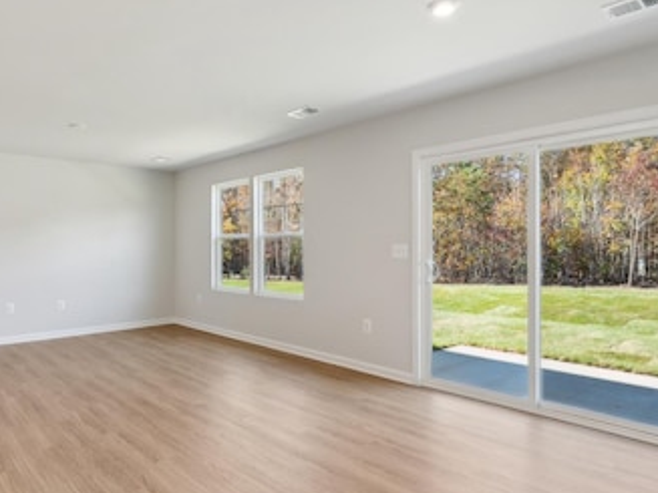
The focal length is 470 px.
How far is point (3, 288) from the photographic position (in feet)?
17.3

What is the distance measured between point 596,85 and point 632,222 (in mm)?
905

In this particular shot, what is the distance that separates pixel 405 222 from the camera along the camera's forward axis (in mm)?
4224

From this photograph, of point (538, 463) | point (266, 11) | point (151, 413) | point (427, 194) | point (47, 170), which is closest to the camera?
point (266, 11)

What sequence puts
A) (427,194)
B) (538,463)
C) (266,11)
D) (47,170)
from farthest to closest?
(47,170) > (427,194) > (538,463) > (266,11)

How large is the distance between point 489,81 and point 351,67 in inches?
43.2

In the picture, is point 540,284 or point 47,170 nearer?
point 540,284

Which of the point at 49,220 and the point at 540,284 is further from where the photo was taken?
the point at 49,220

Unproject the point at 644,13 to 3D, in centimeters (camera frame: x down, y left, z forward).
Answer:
(-119, -157, 261)

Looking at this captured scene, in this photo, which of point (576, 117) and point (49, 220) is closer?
point (576, 117)

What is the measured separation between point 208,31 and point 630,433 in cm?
349

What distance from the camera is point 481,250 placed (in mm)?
3877

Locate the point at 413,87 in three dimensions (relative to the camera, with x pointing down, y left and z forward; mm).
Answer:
(-1189, -586, 3607)

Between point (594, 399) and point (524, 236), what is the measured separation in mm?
1230

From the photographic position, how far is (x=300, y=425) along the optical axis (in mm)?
3142

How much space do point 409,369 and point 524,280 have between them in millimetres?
1223

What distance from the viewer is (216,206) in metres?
6.34

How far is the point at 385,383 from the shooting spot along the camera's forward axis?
13.7 feet

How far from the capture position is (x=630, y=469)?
8.95 ft

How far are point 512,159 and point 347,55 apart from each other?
1566 millimetres

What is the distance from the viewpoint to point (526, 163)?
143 inches

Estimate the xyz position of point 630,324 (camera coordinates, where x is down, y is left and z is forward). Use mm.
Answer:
(506, -1896, 3305)

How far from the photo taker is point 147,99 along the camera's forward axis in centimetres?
358
